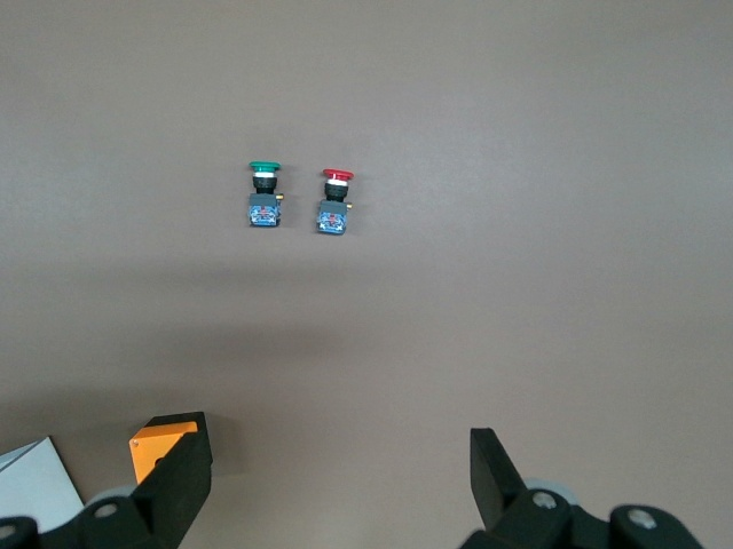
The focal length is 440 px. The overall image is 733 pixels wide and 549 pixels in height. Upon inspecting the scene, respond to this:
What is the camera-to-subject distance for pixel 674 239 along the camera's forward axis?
1.934 feet

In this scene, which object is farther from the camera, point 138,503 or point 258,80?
point 258,80

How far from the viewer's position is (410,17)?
54.1cm

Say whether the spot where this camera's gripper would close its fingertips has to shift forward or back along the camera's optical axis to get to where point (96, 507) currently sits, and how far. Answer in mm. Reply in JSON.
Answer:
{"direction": "back", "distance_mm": 60}

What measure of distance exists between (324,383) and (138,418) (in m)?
0.259

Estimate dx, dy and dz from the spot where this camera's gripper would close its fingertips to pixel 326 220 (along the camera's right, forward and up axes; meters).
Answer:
(-0.041, 0.381, 0.129)

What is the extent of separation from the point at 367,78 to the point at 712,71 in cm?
44.0

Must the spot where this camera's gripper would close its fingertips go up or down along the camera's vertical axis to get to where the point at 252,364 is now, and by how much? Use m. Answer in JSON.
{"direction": "down", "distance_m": 0.059}

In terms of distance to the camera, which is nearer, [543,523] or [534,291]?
[543,523]

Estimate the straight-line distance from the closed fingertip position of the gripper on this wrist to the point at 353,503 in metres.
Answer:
0.535

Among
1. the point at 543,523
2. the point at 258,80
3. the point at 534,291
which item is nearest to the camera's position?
the point at 543,523

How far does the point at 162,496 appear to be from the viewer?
115 millimetres

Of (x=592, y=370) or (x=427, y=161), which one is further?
(x=592, y=370)

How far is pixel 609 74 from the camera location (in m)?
0.557

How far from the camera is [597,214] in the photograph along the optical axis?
1.910 ft

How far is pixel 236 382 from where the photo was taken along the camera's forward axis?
23.55 inches

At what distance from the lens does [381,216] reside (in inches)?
22.65

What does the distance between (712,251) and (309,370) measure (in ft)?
1.863

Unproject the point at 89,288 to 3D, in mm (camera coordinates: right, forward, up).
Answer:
(-365, 575, -16)

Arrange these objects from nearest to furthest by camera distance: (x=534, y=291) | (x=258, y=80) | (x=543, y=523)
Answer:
(x=543, y=523) → (x=258, y=80) → (x=534, y=291)

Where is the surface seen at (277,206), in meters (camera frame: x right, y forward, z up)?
(-0.114, 0.551, 0.087)

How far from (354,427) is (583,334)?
0.340 m

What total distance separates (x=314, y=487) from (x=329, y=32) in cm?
60.6

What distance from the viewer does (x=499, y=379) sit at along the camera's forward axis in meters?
0.609

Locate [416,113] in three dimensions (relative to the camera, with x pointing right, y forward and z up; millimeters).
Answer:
(59, 558, 205)

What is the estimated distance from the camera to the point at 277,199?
0.553 metres

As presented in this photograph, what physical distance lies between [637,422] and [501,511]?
0.633m
